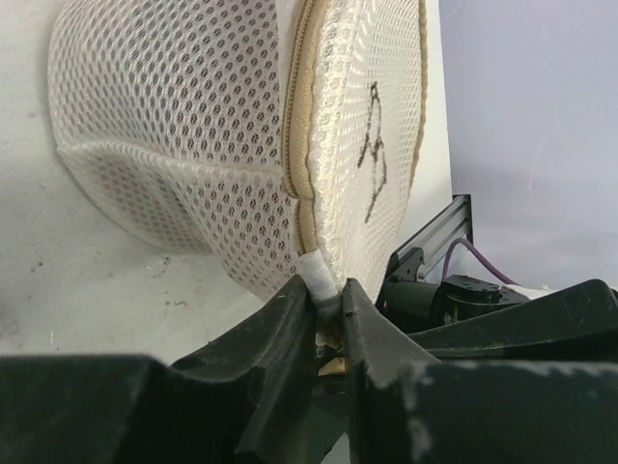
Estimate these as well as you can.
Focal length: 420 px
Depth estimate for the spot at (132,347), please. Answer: 23.6 cm
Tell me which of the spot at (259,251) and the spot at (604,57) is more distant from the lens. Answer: the spot at (604,57)
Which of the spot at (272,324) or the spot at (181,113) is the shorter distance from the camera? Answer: the spot at (272,324)
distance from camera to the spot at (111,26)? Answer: 16.1 cm
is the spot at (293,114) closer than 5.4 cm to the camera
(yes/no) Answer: no
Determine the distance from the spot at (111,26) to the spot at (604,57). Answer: 58.1 cm
